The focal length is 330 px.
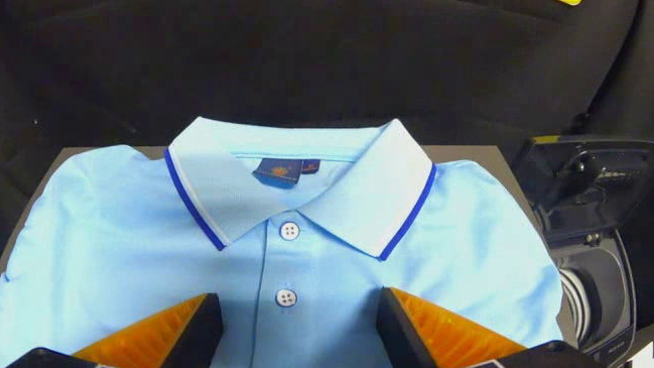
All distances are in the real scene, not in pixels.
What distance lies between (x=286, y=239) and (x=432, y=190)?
0.09m

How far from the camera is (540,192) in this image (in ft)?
1.04

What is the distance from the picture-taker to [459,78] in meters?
0.69

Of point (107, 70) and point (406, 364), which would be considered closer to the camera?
point (406, 364)

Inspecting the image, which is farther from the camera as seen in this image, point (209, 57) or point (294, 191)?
point (209, 57)

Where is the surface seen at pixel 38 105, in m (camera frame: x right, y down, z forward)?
(-0.686, -0.206, 0.543)

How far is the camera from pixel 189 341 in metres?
0.10

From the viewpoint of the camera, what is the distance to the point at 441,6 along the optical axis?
1.775 ft

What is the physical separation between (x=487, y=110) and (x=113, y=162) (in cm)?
85.5

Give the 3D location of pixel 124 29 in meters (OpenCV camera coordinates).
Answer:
(-0.376, -0.329, 0.469)

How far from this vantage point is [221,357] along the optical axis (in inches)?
4.78

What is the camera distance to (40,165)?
0.66 metres

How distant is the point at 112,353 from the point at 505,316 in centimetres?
16.7

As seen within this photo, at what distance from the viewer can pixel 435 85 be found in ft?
2.31

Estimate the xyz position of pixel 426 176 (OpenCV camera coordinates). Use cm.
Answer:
(5.7, -0.4, 18.4)

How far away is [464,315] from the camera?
13.6 cm

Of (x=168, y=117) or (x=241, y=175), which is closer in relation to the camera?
(x=241, y=175)

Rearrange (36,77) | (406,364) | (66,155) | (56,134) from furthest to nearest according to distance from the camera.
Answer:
(56,134) > (36,77) > (66,155) > (406,364)

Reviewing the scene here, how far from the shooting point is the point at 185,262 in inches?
5.92

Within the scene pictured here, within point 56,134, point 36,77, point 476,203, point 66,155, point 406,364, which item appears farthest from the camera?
point 56,134

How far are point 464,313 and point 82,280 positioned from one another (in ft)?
0.65

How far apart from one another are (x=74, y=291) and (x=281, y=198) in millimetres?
137

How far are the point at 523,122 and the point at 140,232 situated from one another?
1003 mm
